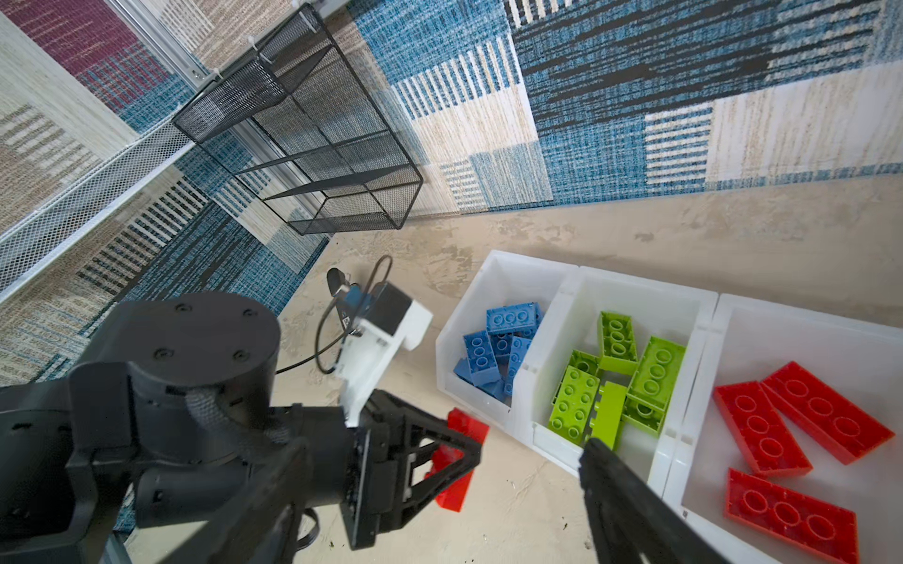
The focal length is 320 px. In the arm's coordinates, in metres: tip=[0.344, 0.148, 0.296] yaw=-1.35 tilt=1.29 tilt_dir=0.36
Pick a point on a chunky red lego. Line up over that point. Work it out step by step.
Chunky red lego: at (772, 453)
Where the gripper would land: (588, 559)
Error right in the image ≈ 0.158 m
Error up in the image ≈ 0.051 m
Image right, in the arm's axes = (cos(yaw), sin(yaw)) = (cos(-1.35), sin(-1.35)) = (0.219, -0.976)
Image up, in the arm's axes = (-sin(yaw), cos(yaw)) = (0.976, 0.219)
Move = error right · image right + error up · image up = 0.158 · (0.219, -0.976) + 0.051 · (0.976, 0.219) = (0.084, -0.143) m
Target = tip + move = (0.344, 0.148) + (0.084, -0.143) = (0.428, 0.005) m
Length of the move = √(0.084² + (-0.143)²) = 0.166 m
Lined up before moving (within 0.02 m)? 0.166 ≥ 0.02, so no
